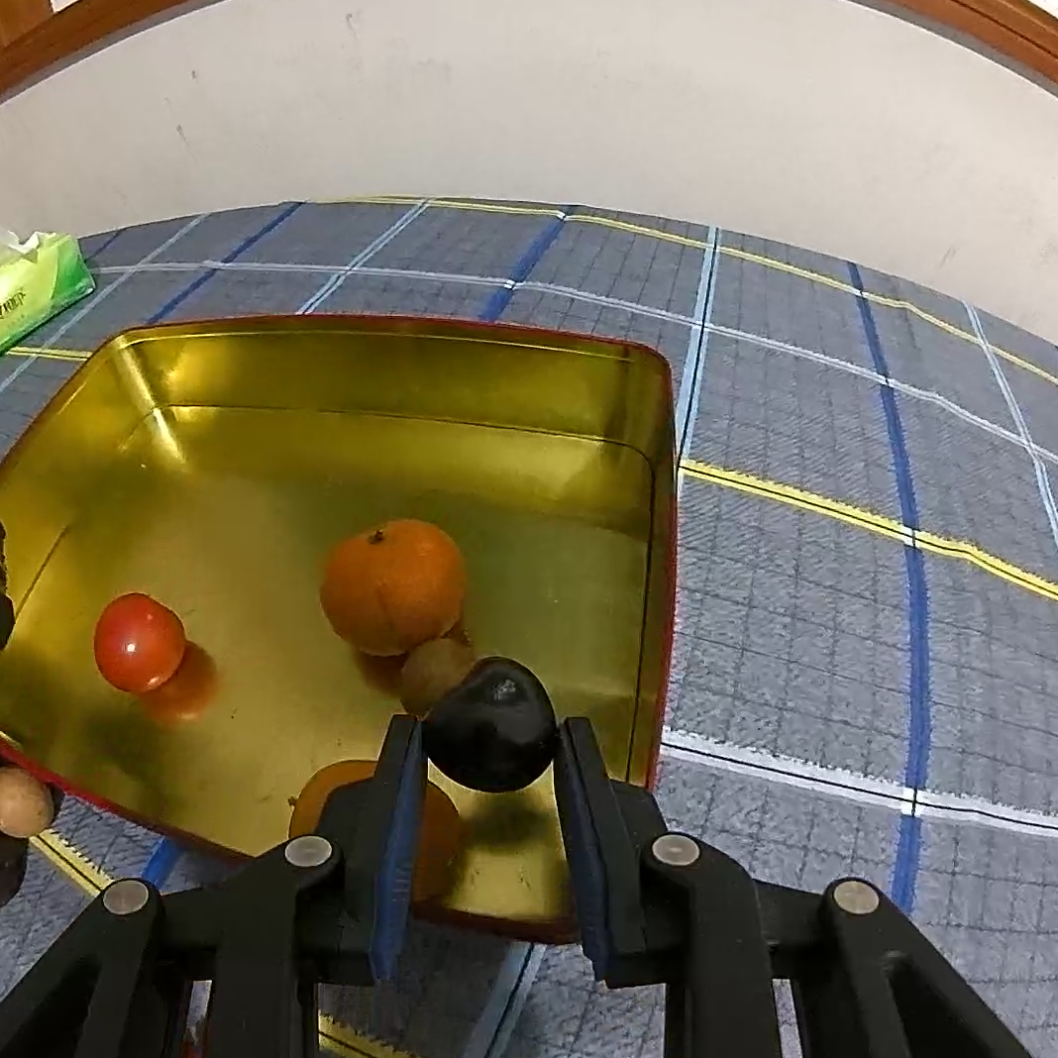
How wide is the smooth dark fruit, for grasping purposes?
2.6 cm
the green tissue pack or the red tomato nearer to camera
the red tomato
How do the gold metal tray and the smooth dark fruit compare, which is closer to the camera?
the smooth dark fruit
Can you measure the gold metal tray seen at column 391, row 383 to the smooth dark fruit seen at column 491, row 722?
15.9 cm
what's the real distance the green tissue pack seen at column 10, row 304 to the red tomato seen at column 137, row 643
36.2 cm
